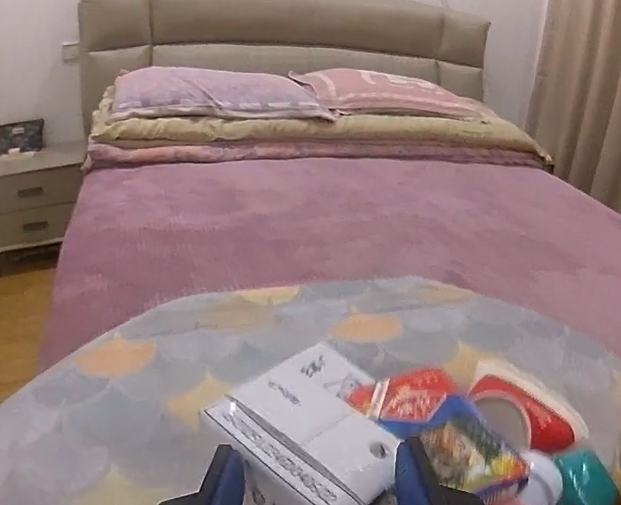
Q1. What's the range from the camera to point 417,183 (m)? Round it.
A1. 1.4 metres.

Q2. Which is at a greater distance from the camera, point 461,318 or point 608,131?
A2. Point 608,131.

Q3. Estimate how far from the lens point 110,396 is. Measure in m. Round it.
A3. 0.3 metres.

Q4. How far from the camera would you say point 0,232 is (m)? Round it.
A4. 1.8 metres.

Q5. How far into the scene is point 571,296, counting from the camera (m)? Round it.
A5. 0.9 metres.

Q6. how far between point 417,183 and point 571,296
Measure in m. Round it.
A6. 0.6 metres.

